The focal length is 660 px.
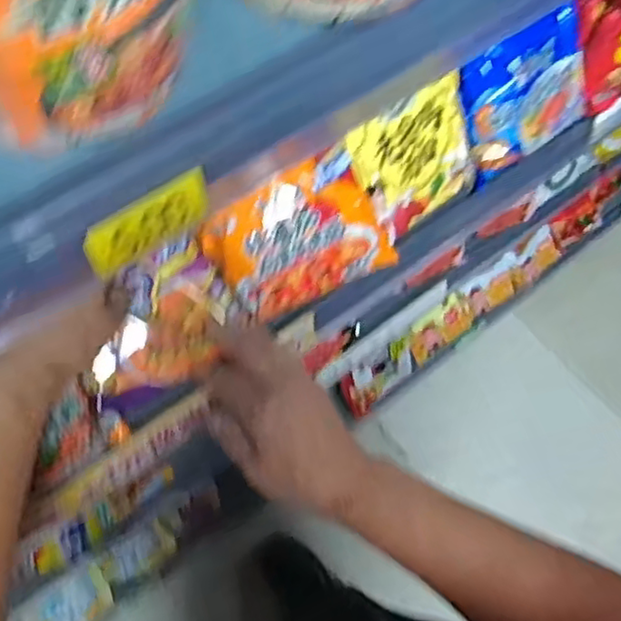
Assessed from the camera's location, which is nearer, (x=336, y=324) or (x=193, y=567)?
(x=336, y=324)

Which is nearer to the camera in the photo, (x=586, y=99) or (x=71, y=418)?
(x=71, y=418)

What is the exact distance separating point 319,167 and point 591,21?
1.107 feet

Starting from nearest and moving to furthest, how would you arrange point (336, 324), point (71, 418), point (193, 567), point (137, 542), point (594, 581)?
point (594, 581) → point (71, 418) → point (336, 324) → point (137, 542) → point (193, 567)

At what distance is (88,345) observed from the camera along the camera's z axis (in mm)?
415

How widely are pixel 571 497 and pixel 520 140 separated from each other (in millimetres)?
1246

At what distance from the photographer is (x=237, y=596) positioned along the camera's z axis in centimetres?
135.0

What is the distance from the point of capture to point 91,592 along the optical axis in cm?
112.8

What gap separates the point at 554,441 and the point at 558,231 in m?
0.507

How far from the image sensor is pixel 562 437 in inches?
66.30

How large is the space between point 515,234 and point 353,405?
19.22 inches

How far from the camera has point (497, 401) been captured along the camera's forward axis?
1731mm

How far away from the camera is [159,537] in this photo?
1.163m

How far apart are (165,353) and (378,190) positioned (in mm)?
236

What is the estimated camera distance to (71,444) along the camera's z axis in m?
0.485

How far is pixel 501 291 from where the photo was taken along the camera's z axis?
1478 millimetres

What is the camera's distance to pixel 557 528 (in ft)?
5.587

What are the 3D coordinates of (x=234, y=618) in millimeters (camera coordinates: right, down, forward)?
(-153, 574, 1342)

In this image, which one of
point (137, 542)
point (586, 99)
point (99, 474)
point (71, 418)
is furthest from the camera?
point (137, 542)

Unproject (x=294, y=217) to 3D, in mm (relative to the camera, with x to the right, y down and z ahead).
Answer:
(-15, -79, 542)

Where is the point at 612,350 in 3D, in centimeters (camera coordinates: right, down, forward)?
(69.3, 8.0, 166.3)

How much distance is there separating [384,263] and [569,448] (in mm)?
1243

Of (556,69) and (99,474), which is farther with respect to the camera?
(556,69)
